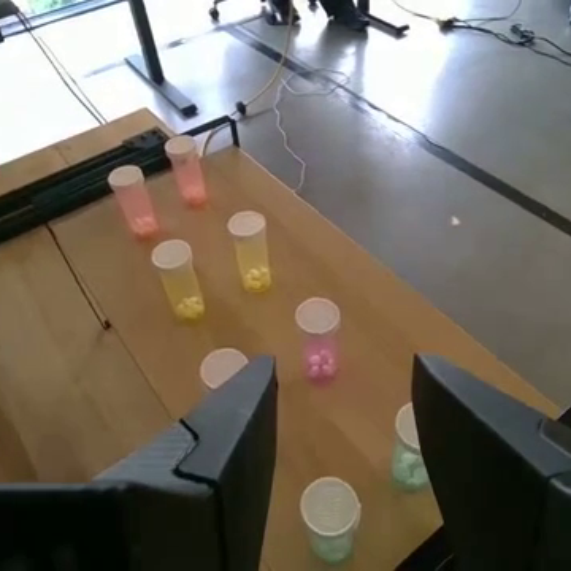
Up-down offset from the TCP line to the white cap @ (330, 505), per the wrist camera? Reply in plain English.
=> In the end effector frame, the vertical misalignment between the approach axis and the white cap @ (330, 505) is 4.6 inches down.
The gripper needs to line up with the pink bottle @ (183, 149); what side-to-side move does that take? Reply in plain English.
=> The horizontal offset in the image from the tool tip to the pink bottle @ (183, 149) is 4.4 inches to the left.
How far in front of the end effector tip, along its axis, is the white cap @ (330, 505)? Reply in plain English.
=> The axial distance from the jaws to the white cap @ (330, 505) is 3.3 inches.
Given the gripper's current pointing direction, how far ahead of the fingertips is the pink bottle @ (183, 149)? Reply in plain English.
=> Along the tool axis, the pink bottle @ (183, 149) sits beyond the tool tip by 13.4 inches.
